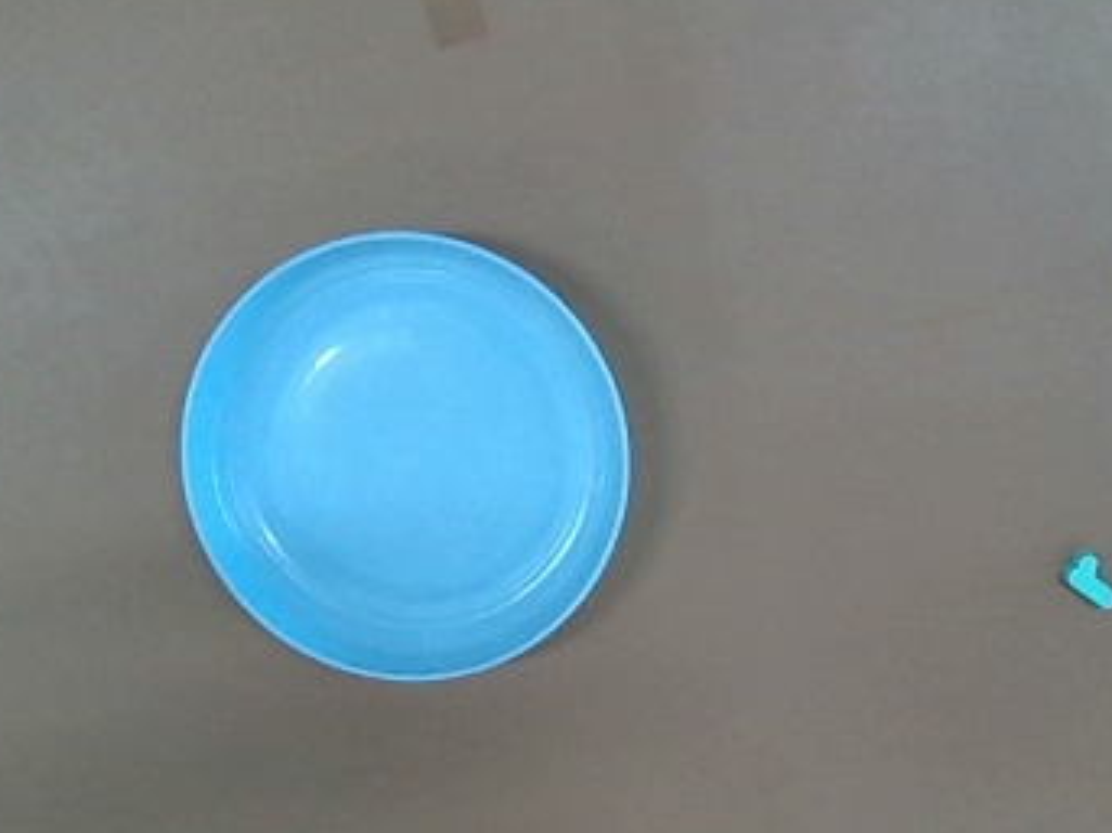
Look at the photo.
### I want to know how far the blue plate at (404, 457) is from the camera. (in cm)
57

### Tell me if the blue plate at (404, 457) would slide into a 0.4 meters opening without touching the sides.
Yes

